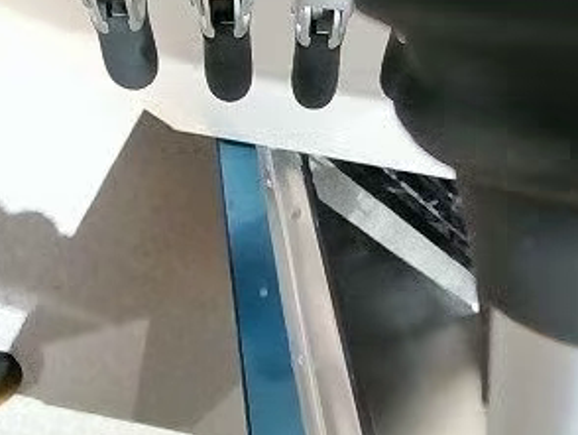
Taking 900 millimetres as the threshold, is the surface at (x=325, y=321) beyond it from the camera?
1) No 2) Yes
1
What is the true 3D distance from the surface at (x=134, y=154) to the surface at (x=99, y=359)?
1) 370 millimetres 2) 242 millimetres
2
How far is the surface at (x=116, y=211) from where the picture was taken?
1) 320 millimetres 2) 1466 millimetres 3) 150 millimetres 4) 685 millimetres
4
In this picture, how far from the camera is the surface at (x=211, y=44)?
1) 275 millimetres 2) 177 millimetres
2
What distance separates the surface at (x=402, y=117) from the camera?
1) 48 millimetres 2) 73 millimetres
2
